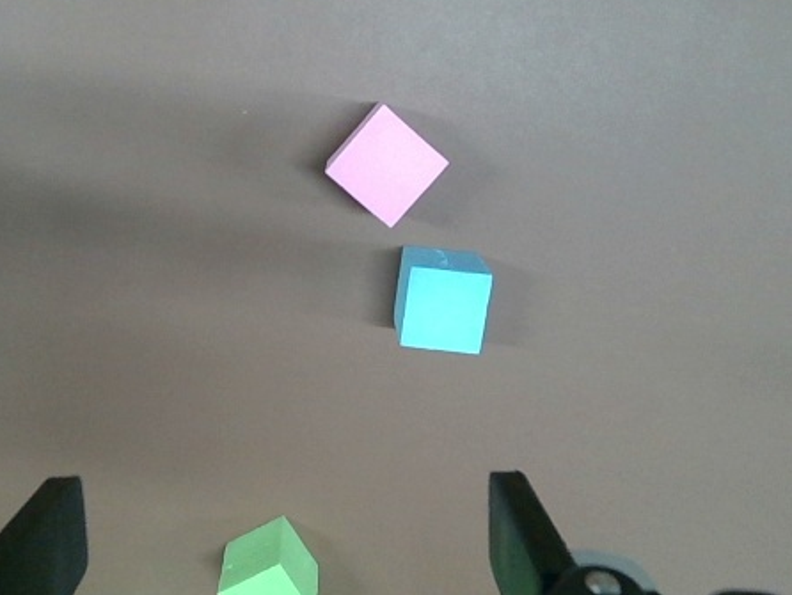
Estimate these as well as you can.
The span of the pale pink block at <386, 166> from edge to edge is 6 centimetres.
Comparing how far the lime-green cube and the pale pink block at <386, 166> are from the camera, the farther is the lime-green cube.
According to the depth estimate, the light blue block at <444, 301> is 49 centimetres from the camera.
